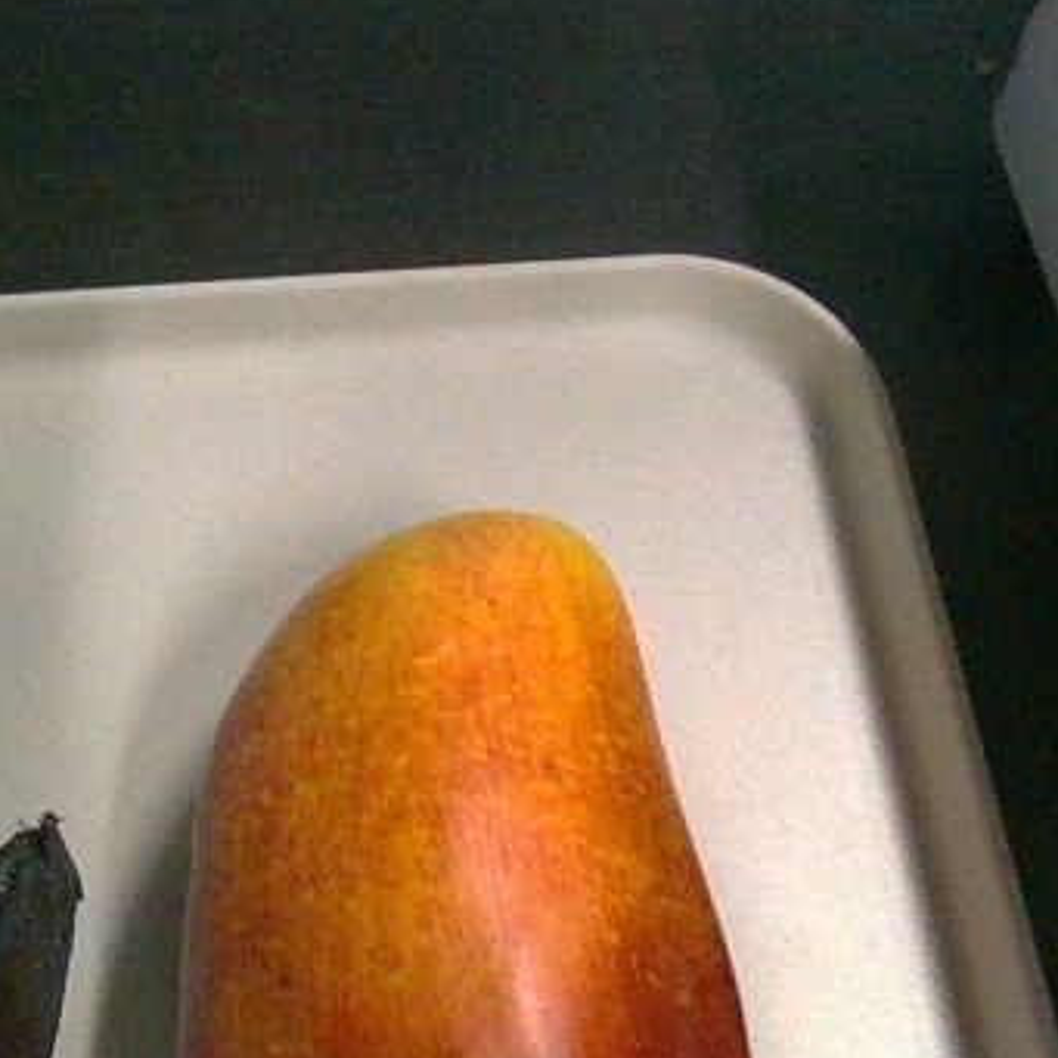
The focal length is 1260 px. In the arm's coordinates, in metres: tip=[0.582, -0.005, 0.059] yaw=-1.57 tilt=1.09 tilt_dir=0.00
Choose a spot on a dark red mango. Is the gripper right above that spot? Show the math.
Dark red mango: pixel (470, 944)
Going straight down, the gripper lands at: (571, 940)
Gap right in the image ≈ -0.009 m
Gap up in the image ≈ 0.000 m
Image right, in the arm's axes = (cos(yaw), sin(yaw)) = (cos(-1.57), sin(-1.57)) = (0.001, -1.000)
Image up, in the arm's axes = (-sin(yaw), cos(yaw)) = (1.000, 0.001)
Move = gap right · image right + gap up · image up = -0.009 · (0.001, -1.000) + 0.000 · (1.000, 0.001) = (0.000, 0.009) m
New position = tip + move = (0.582, -0.005) + (0.000, 0.009) = (0.582, 0.004) m
Distance to move = √(0.000² + 0.009²) = 0.009 m
Lined up (within 0.02 m)? 0.009 < 0.02, so yes
